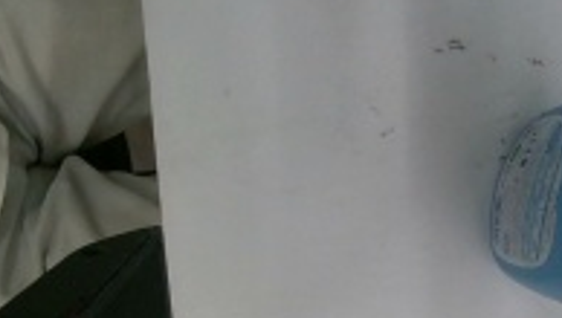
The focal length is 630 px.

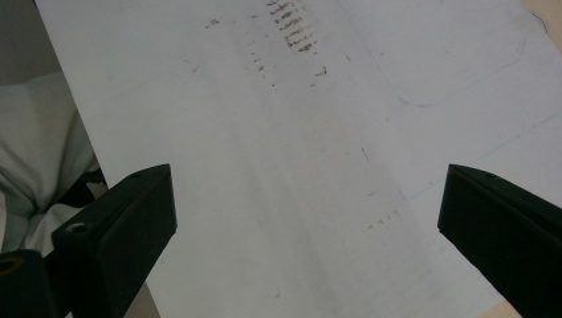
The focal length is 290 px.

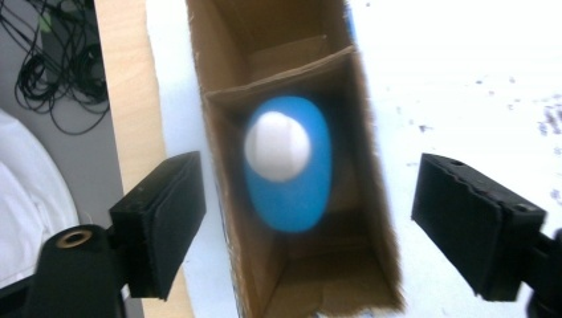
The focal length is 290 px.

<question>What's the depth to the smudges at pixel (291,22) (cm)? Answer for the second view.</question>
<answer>About 31.5 centimeters.</answer>
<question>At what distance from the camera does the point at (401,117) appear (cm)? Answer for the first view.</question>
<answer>About 33.0 centimeters.</answer>
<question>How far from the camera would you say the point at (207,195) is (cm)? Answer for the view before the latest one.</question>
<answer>About 27.3 centimeters.</answer>
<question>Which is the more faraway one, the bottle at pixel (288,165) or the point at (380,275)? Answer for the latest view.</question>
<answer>The point at (380,275).</answer>
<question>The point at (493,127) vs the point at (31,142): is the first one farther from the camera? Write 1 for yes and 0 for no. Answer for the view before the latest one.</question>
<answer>0</answer>
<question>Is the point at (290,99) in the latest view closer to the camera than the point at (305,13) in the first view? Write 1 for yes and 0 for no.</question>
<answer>1</answer>
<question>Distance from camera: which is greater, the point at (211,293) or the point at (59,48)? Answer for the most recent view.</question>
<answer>The point at (59,48).</answer>
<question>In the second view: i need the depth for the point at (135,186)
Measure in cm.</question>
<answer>About 7.8 centimeters.</answer>
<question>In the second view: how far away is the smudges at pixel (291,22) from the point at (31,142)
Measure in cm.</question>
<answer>About 39.4 centimeters.</answer>
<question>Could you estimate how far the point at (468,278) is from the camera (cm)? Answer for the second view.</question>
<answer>About 27.0 centimeters.</answer>
